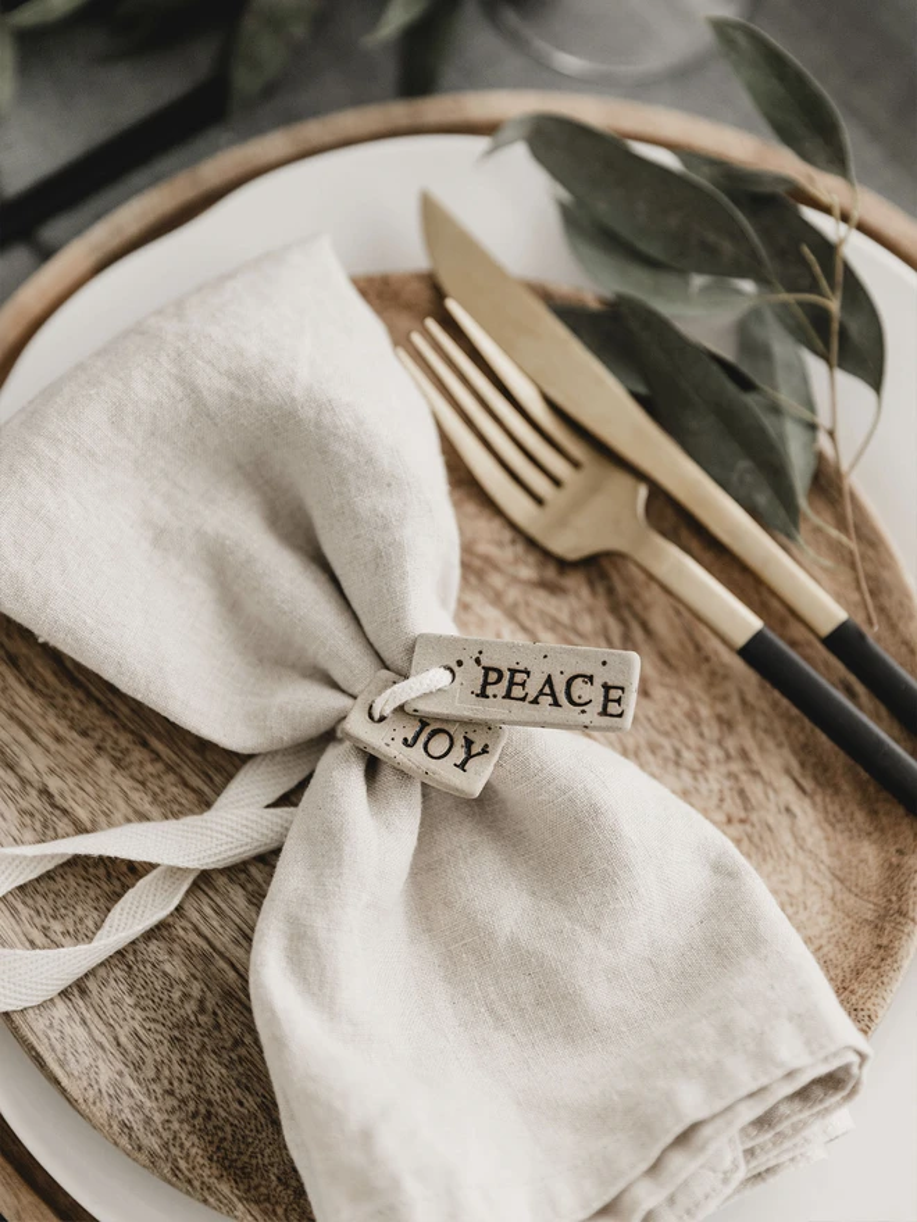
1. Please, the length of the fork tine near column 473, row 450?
5.0 cm
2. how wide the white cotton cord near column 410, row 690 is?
0.4 cm
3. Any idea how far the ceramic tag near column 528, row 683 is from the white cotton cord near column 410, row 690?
2.2 cm
